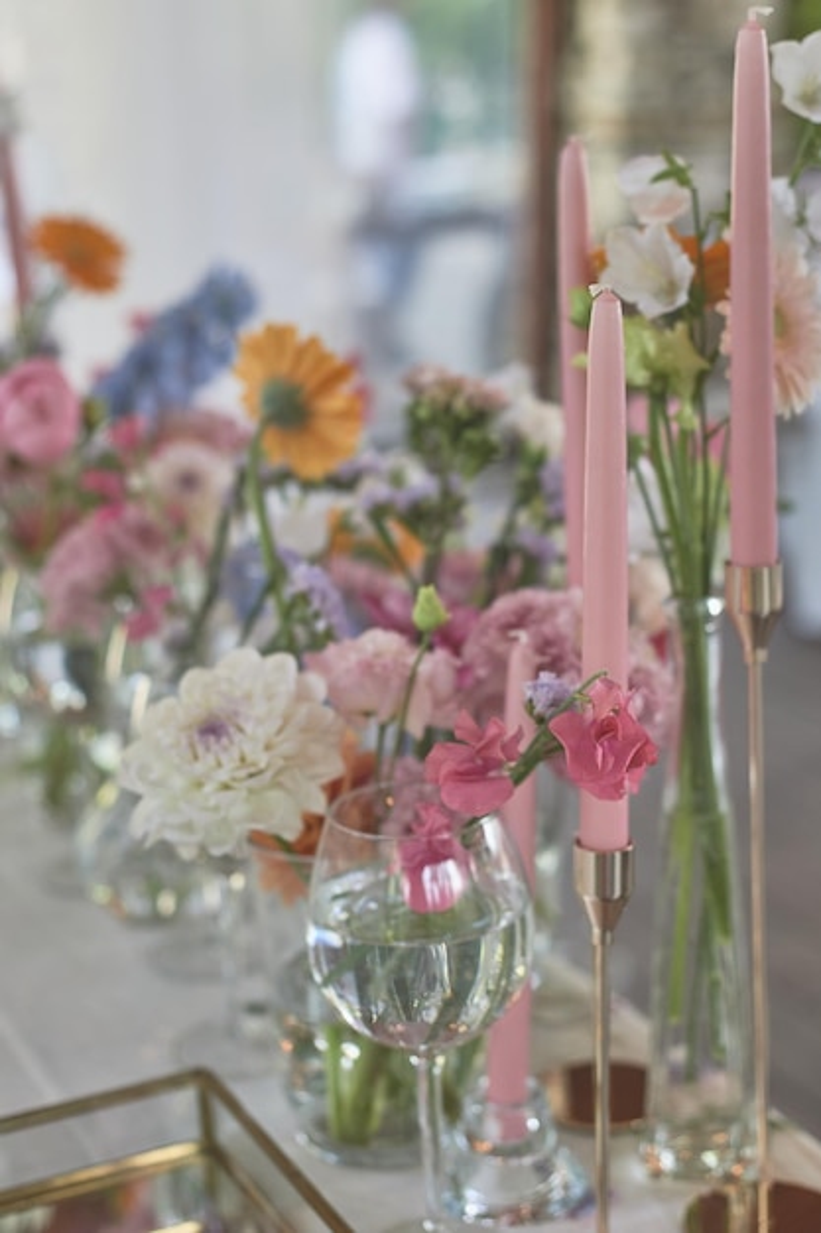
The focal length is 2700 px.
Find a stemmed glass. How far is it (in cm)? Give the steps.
Position in the image: (418, 942)
Edges: (402, 784), (445, 1230)
Size in pixels = sqrt((445 - 402)^2 + (1230 - 784)^2) = 448 px
Real size ≈ 17.9 cm
Distance from the camera = focal length * real size / size in pixels = 2700 * 17.9 / 448 = 107.9 cm
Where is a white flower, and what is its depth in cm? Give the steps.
Position in the image: (233, 755)
Edges: (132, 822), (323, 694)
Size in pixels = sqrt((323 - 132)^2 + (822 - 694)^2) = 230 px
Real size ≈ 9.8 cm
Distance from the camera = focal length * real size / size in pixels = 2700 * 9.8 / 230 = 115.0 cm
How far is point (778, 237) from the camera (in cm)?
114.6
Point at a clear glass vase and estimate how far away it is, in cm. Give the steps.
Position in the image: (699, 938)
Edges: (699, 603), (699, 1178)
Size in pixels = 1178 - 603 = 575 px
Real size ≈ 26.1 cm
Distance from the camera = focal length * real size / size in pixels = 2700 * 26.1 / 575 = 122.6 cm
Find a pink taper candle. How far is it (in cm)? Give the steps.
Position in the image: (607, 546)
Edges: (603, 849), (607, 290)
Size in pixels = sqrt((607 - 603)^2 + (849 - 290)^2) = 559 px
Real size ≈ 21.2 cm
Distance from the camera = focal length * real size / size in pixels = 2700 * 21.2 / 559 = 102.4 cm
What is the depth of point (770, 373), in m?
1.123
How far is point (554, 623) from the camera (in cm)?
117.0
